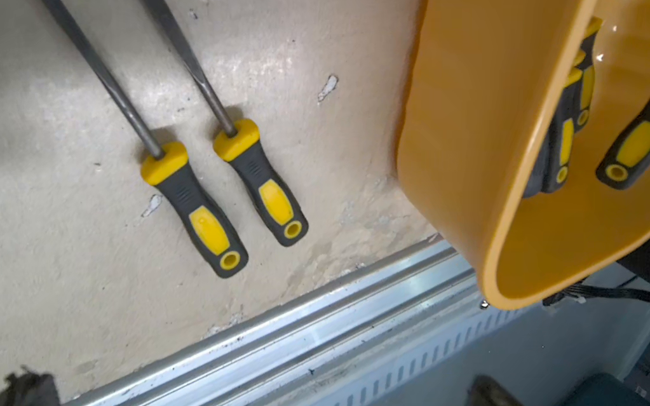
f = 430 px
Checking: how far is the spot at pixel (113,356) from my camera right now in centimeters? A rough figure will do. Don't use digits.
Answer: eighteen centimetres
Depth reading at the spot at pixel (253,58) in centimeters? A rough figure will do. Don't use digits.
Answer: fourteen centimetres
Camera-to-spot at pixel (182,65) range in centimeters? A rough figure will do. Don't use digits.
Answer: thirteen centimetres
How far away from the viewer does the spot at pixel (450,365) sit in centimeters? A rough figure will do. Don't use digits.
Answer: thirty-six centimetres
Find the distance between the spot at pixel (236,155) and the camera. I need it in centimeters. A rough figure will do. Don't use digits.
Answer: fourteen centimetres
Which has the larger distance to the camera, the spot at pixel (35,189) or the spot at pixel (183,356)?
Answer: the spot at pixel (183,356)
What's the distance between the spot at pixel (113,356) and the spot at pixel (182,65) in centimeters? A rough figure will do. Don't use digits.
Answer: twelve centimetres
